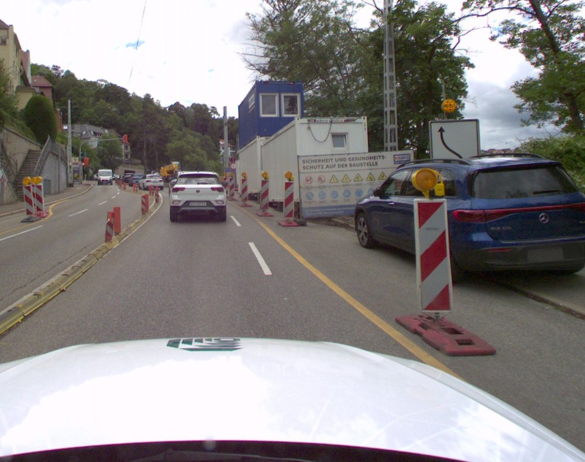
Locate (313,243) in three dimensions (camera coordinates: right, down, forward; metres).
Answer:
(0.35, 0.23, 9.90)

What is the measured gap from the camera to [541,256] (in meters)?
5.96

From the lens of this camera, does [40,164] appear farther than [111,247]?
Yes

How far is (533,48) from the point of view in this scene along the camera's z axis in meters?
16.7

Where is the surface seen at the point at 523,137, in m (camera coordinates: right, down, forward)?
(4.67, -1.99, 10.48)

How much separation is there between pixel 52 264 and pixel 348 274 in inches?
191

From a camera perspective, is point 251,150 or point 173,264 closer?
point 173,264

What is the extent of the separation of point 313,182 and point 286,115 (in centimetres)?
850

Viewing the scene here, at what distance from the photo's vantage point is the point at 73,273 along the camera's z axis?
21.0 feet

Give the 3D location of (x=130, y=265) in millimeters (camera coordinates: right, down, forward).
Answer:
(-2690, 576, 7155)

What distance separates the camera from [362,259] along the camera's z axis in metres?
8.29

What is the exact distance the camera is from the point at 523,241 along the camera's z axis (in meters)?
6.14

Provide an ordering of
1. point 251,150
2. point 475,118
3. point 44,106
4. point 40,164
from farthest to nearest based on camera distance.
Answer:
1. point 44,106
2. point 40,164
3. point 251,150
4. point 475,118

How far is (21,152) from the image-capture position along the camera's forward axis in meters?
27.2

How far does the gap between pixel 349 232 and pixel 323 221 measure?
237 cm

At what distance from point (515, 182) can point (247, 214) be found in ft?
34.4

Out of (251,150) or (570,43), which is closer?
(570,43)

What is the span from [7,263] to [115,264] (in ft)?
6.83

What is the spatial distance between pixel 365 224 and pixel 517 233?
3.40m

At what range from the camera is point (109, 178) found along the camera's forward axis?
5882cm

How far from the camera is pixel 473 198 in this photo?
244 inches

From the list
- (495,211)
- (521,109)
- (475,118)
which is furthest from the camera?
(521,109)

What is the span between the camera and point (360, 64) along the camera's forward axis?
2352 centimetres
